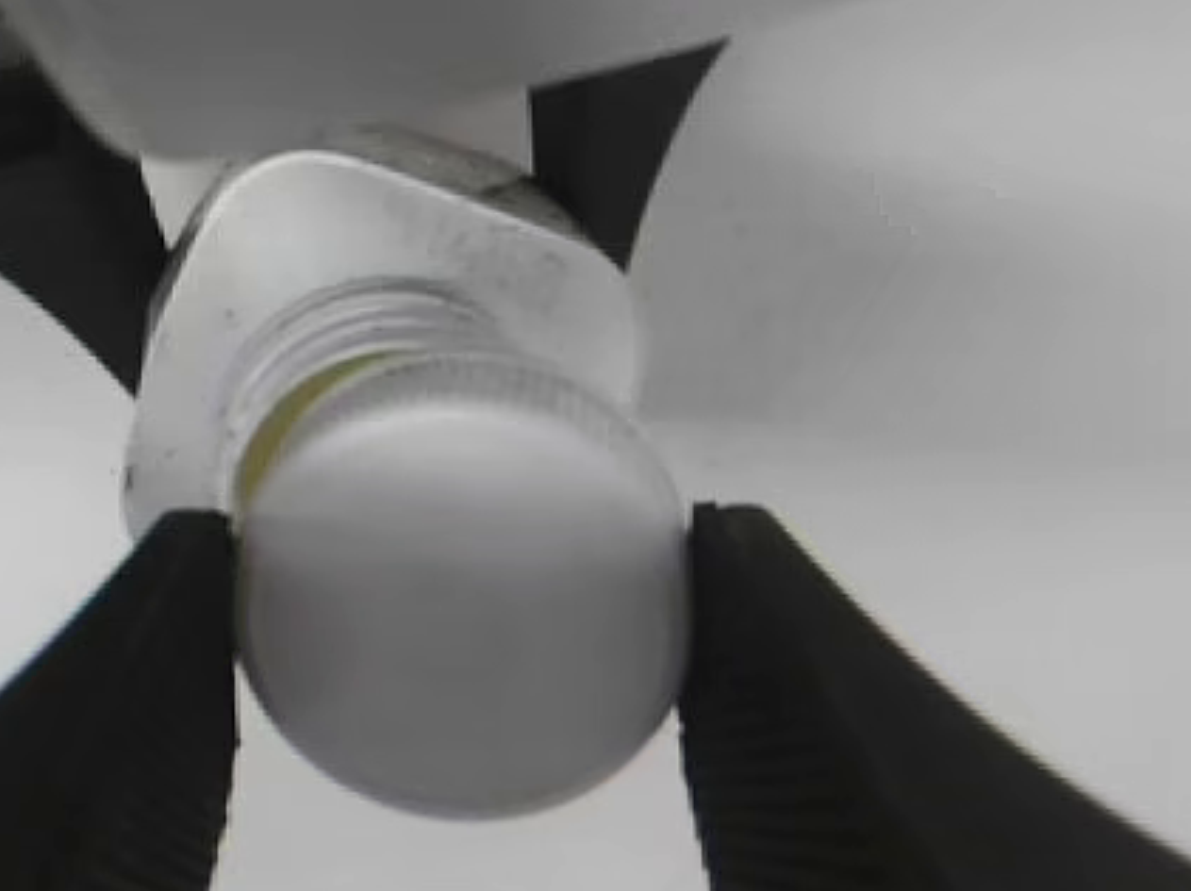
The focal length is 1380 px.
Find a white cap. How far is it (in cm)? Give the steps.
Position in the image: (462, 533)
Opposite edges: (459, 357), (469, 816)
Size in the image = √((469 − 459)² + (816 − 357)²) = 459 px
True size ≈ 4.0 cm
Distance = focal length × true size / size in the image = 1380 × 4.0 / 459 = 12.0 cm
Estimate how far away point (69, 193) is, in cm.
16.4
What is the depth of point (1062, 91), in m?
0.281
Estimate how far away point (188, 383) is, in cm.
16.9
